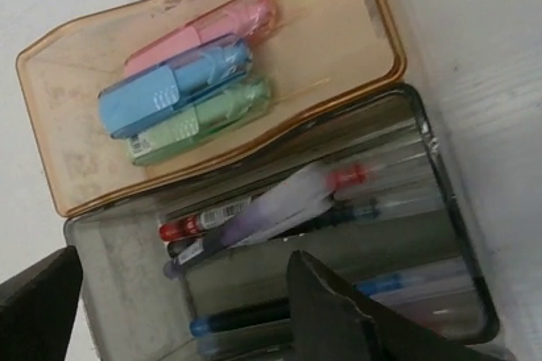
[request] Let me know the depth of the green pen located at column 238, row 104. No need to be exact. Write numbers in words.
[reply] Twenty-four centimetres
